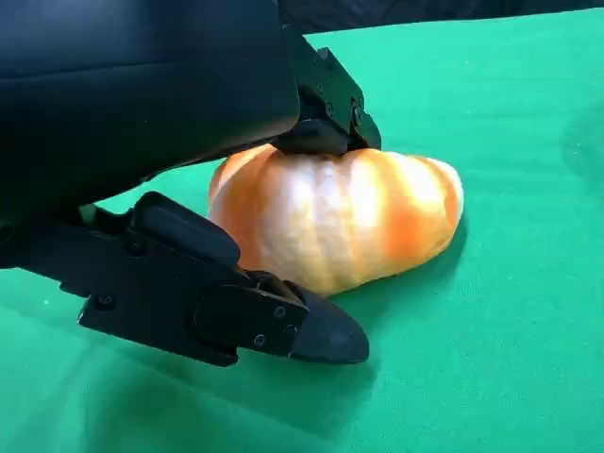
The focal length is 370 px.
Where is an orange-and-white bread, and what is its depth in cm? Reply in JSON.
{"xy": [350, 221], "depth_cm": 12.1}
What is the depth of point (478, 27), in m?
0.403
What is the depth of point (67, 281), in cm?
7.4
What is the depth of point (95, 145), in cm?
6.0
